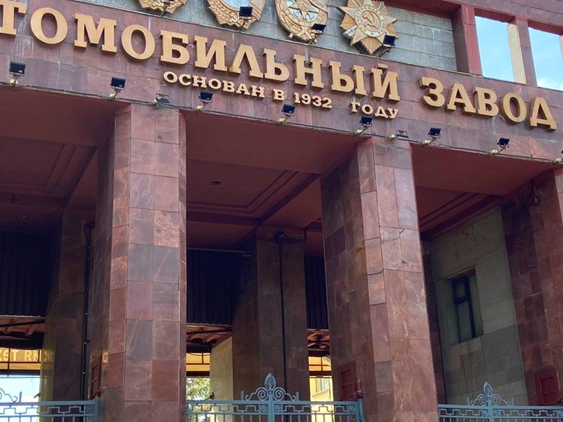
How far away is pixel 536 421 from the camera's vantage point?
1799cm

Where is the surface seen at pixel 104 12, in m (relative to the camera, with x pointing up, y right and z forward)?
(3.58, -3.20, 15.12)

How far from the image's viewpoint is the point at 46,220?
21.0 m

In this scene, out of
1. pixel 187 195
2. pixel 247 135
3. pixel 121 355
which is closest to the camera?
pixel 121 355

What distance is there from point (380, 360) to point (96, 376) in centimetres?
509

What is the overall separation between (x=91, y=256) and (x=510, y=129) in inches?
397

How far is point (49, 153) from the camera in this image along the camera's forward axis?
17.5 metres

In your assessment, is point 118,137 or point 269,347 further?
point 269,347

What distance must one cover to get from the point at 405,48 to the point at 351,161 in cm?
319

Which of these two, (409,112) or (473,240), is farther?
(473,240)

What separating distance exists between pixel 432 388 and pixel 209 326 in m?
10.0

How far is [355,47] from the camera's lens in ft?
58.5

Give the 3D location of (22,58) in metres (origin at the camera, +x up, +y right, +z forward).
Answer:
(2.59, -4.40, 14.20)

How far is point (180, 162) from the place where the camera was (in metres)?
14.8

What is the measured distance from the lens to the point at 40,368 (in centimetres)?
2236

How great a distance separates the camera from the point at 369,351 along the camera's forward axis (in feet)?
51.0

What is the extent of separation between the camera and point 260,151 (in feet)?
56.0

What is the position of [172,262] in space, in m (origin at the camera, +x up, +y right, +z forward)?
(-0.86, -1.84, 13.98)

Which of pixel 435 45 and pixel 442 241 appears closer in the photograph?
pixel 435 45

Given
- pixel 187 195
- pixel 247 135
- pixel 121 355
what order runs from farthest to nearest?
pixel 187 195 > pixel 247 135 > pixel 121 355

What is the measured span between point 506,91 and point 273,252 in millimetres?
7548

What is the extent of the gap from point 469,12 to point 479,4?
1.32 feet

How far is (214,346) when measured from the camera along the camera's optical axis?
26.6 m
